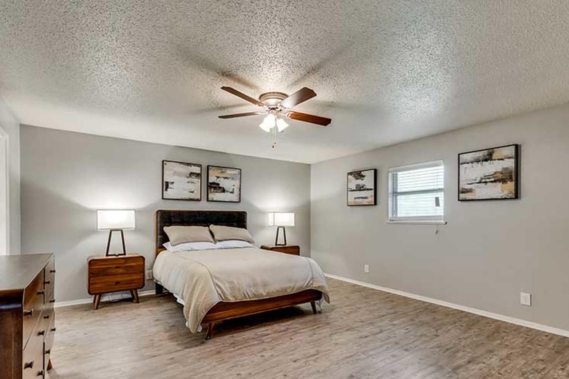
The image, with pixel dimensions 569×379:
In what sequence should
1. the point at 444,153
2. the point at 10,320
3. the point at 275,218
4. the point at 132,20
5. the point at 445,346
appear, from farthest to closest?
1. the point at 275,218
2. the point at 444,153
3. the point at 445,346
4. the point at 132,20
5. the point at 10,320

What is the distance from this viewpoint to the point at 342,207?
19.7ft

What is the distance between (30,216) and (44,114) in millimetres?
1353

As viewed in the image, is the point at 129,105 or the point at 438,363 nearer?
the point at 438,363

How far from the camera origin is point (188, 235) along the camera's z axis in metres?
4.70

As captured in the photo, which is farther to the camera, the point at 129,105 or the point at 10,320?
the point at 129,105

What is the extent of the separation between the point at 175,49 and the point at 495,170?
3.64 meters

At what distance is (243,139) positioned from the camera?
4.71 metres

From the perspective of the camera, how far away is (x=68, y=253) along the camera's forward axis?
4242mm

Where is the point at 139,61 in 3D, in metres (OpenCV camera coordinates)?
(-1.07, -0.94, 2.34)

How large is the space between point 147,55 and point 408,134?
3477mm

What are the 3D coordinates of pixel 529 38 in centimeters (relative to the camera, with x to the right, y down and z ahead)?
(154, -95, 200)

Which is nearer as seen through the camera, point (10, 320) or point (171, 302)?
point (10, 320)

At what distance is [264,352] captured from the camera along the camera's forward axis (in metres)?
2.79

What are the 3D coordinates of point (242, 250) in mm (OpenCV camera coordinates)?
(-603, 883, 4566)

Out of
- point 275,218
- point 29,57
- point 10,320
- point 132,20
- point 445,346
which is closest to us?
point 10,320

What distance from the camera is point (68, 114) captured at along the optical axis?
3615 millimetres

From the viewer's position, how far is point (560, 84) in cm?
272

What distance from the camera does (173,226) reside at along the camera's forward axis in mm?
4871

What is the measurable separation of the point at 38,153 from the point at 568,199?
6.12m

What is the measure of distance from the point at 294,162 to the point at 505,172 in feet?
12.5

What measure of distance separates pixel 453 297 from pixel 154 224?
4345 millimetres

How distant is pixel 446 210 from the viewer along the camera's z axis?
4266mm
